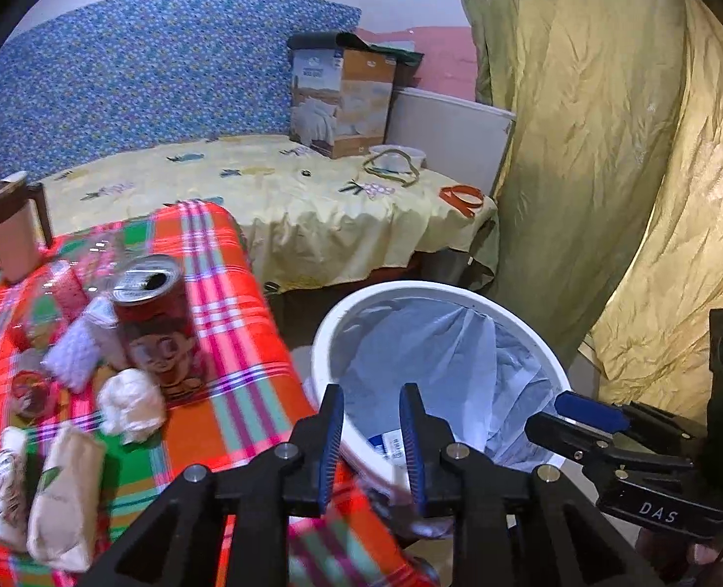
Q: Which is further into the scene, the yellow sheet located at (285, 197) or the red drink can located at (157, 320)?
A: the yellow sheet
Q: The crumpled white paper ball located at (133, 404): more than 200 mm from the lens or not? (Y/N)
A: N
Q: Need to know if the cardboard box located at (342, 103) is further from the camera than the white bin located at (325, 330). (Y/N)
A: Y
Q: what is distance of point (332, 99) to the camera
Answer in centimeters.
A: 104.0 cm
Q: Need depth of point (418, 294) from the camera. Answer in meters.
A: 0.326 m
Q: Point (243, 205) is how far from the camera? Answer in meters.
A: 0.609 m
